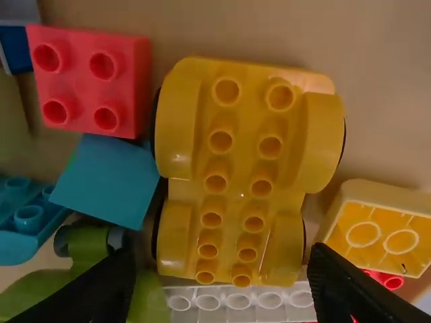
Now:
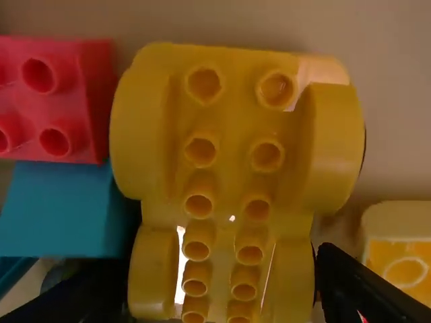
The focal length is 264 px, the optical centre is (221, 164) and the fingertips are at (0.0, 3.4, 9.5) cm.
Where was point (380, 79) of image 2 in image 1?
[360, 86]
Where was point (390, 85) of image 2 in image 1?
[367, 91]
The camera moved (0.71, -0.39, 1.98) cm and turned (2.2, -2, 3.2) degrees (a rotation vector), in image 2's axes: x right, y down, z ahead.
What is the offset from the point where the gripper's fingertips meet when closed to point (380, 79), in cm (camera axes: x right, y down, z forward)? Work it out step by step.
In image 1: (360, 86)
Lens distortion: small
Without the rotation = (360, 86) rotated by (-2.2, 2, -3.2) degrees = (366, 88)
Parallax in x = 366 - 380 = -14 px
Pixels from centre = 366 - 221 = 145 px
Depth = (focal length · move right - pixels from centre · move ahead) / parallax = (264 · 0.71 - 145 · 1.98) / (-14) = (187.44 - 287.1) / (-14) = -99.66 / (-14) = 7.1 cm
Right of the camera = (x - centre x) · depth / focal length = (380 - 221) · 7.1 / 264 = 4.3 cm
Down from the camera = (y - centre y) · depth / focal length = (79 - 164) · 7.1 / 264 = -2.3 cm
From the fingertips = (right, down, depth) - fingertips = (4.3, -2.3, 7.1) - (0.0, 3.4, 9.5) = (4.3, -5.7, -2.4) cm
Between the fingers? no
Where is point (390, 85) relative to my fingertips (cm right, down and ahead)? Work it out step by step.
In image 1: (367, 91)
Lens distortion: small, but the point shifts too little to triangulate reliably
Depth ≈ 8.0 cm
Right of the camera = (x - centre x) · depth / focal length = (390 - 221) · 8.0 / 264 = 5.1 cm
Down from the camera = (y - centre y) · depth / focal length = (85 - 164) · 8.0 / 264 = -2.4 cm
From the fingertips = (right, down, depth) - fingertips = (5.1, -2.4, 8.0) - (0.0, 3.4, 9.5) = (5.1, -5.8, -1.5) cm
Between the fingers? no
